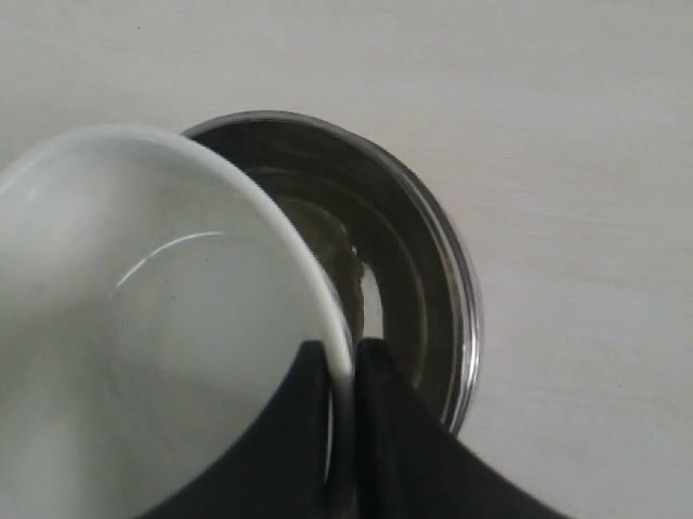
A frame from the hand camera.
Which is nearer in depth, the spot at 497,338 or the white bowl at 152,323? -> Pretty sure it's the white bowl at 152,323.
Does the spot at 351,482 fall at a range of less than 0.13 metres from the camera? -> Yes
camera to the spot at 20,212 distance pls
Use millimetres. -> About 137 millimetres from the camera.
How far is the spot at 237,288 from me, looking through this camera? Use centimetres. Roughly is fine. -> 15 centimetres.
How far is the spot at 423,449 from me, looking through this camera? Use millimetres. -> Estimated at 75 millimetres.
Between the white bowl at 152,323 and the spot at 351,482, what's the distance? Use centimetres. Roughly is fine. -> Estimated: 8 centimetres.
